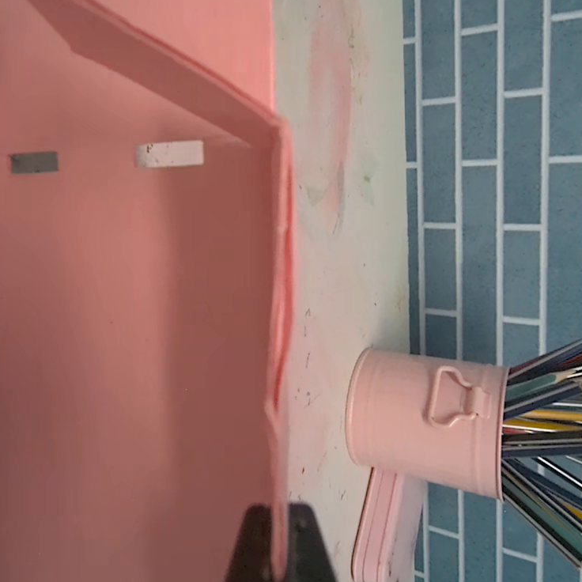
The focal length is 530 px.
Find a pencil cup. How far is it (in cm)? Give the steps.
Position in the image: (425, 407)
Edge pixels: (346, 412), (499, 432)
Span in the image = √((499 - 346)² + (432 - 412)²) = 154 px
Physical span ≈ 11.2 cm
Depth = focal length · physical span / span in the image = 530 · 11.2 / 154 = 38.5 cm
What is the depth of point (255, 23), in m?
0.12
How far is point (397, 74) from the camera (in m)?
0.54
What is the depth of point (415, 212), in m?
0.60
